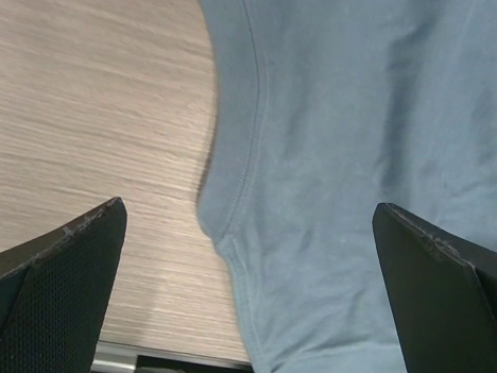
which way to nudge the arm for the fabric near <406, 46>, left or right

right

In the direction the fingers point, how far is the fabric near <406, 46> ahead of the jaws? Answer in cm. Leave out the unit.

14.1

